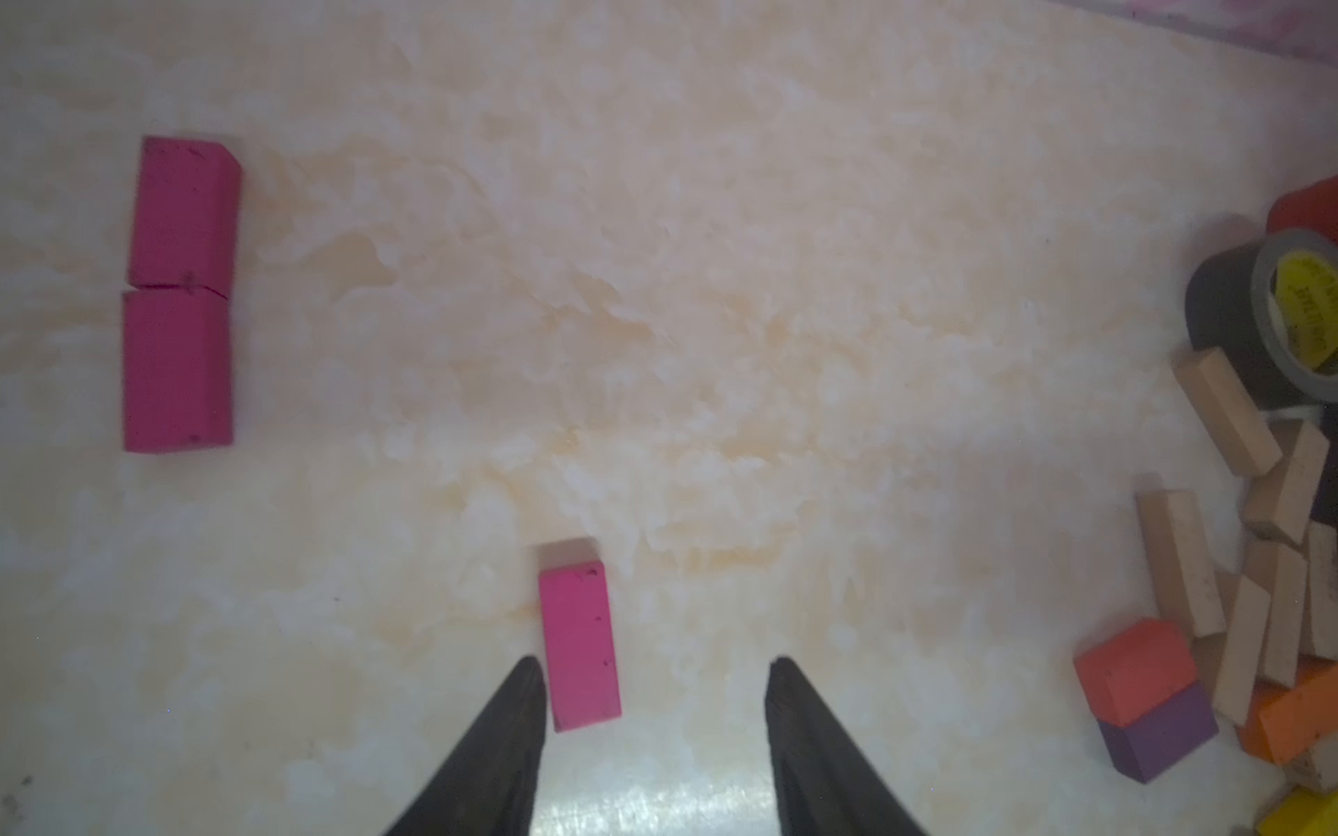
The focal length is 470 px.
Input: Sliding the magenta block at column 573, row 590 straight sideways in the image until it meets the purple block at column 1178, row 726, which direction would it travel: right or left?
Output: right
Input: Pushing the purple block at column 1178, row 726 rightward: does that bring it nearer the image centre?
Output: no
